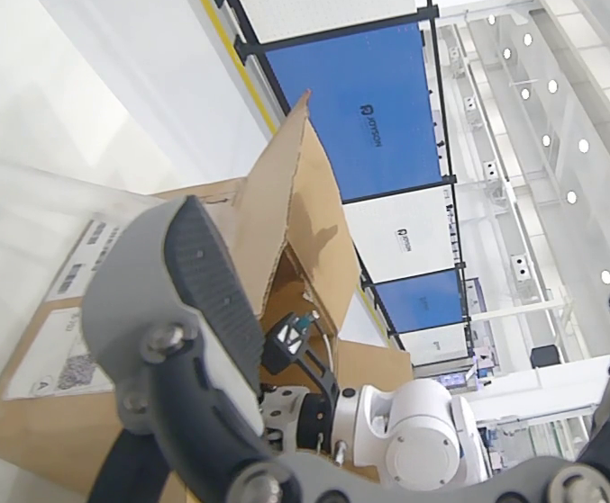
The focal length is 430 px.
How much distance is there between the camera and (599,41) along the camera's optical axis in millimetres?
5190

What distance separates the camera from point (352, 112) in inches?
112.51

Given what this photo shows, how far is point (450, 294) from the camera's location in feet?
15.32

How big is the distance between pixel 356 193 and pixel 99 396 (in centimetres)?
322.8

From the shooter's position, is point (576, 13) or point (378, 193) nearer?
point (378, 193)

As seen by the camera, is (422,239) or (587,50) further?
(587,50)

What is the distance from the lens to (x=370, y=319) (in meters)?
4.73

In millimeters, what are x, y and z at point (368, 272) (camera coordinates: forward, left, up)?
(4391, -648, -213)

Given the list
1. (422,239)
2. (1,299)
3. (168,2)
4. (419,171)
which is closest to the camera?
(1,299)

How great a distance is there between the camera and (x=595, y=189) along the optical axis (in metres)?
5.86

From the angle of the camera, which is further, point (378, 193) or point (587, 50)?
point (587, 50)

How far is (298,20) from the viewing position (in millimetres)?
2399

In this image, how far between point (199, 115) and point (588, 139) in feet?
20.12

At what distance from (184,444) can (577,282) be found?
25.127ft

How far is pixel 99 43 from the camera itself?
158.7 cm

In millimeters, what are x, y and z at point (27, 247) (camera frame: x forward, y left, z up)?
(425, 230, 6)

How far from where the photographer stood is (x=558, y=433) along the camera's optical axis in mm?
6178

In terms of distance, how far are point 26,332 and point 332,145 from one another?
2.84m

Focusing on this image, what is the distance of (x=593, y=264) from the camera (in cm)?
624.0

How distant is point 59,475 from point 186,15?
2220 millimetres

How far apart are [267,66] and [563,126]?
19.198 feet

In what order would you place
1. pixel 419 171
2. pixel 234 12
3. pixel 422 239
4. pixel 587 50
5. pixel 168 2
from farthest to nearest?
pixel 587 50 > pixel 422 239 > pixel 419 171 > pixel 234 12 > pixel 168 2

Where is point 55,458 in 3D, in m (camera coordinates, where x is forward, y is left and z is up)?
(0.364, 0.174, -0.147)
